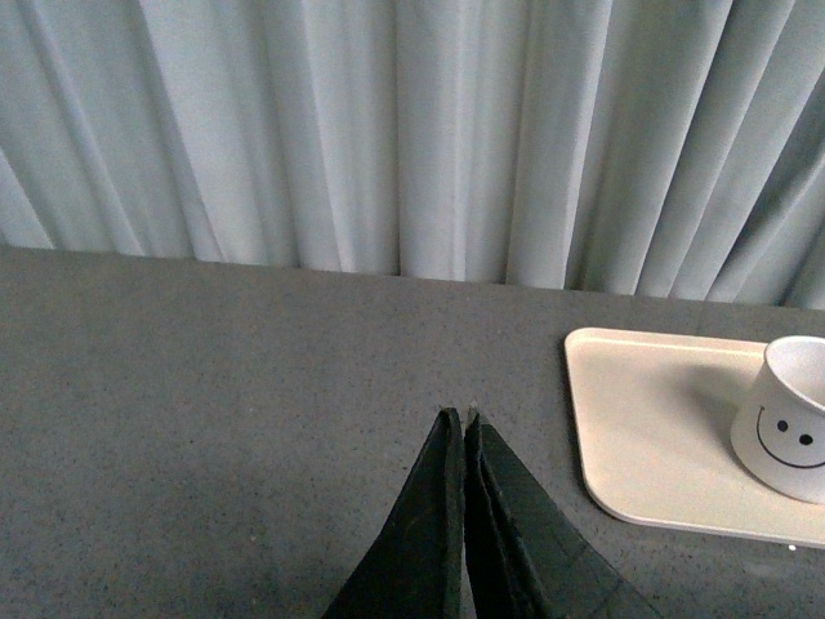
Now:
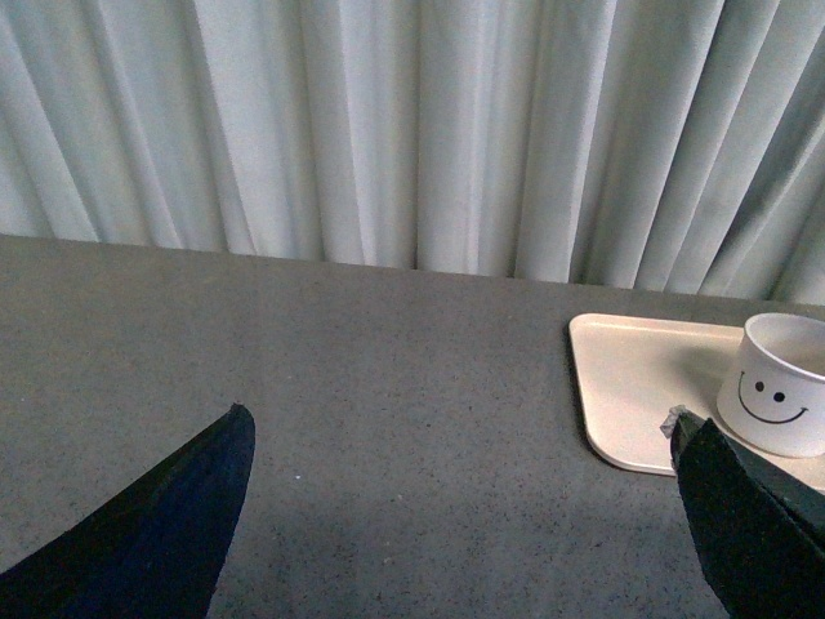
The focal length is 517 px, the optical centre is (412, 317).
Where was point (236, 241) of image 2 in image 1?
[202, 247]
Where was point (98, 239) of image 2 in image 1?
[54, 246]
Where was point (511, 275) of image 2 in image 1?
[501, 281]
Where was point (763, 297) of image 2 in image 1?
[776, 302]
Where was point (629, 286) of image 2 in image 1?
[630, 292]
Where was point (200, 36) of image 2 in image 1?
[143, 21]
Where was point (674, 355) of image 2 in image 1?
[681, 375]
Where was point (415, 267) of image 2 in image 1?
[398, 273]
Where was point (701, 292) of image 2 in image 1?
[710, 297]
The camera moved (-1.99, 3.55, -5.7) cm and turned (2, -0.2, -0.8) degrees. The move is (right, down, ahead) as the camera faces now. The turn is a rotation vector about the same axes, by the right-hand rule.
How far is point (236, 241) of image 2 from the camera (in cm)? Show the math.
In image 1: (202, 247)
Lens distortion: small
Without the rotation = (202, 247) rotated by (-2, 0.2, 0.8) degrees = (206, 262)
Parallax in x = 206 - 236 = -30 px
Pixels from centre = 206 - 412 = -206 px
Depth = (focal length * move right - pixels from centre * move ahead) / parallax = (517 * (-1.99) - (-206) * (-5.7)) / (-30) = (-1028.83 - 1174.2) / (-30) = -2203.03 / (-30) = 73.4 cm
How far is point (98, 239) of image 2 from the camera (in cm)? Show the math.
In image 1: (54, 246)
Lens distortion: small
Without the rotation = (54, 246) rotated by (-2, 0.2, 0.8) degrees = (59, 260)
Parallax in x = 59 - 98 = -39 px
Pixels from centre = 59 - 412 = -353 px
Depth = (focal length * move right - pixels from centre * move ahead) / parallax = (517 * (-1.99) - (-353) * (-5.7)) / (-39) = (-1028.83 - 2012.1) / (-39) = -3040.93 / (-39) = 78.0 cm
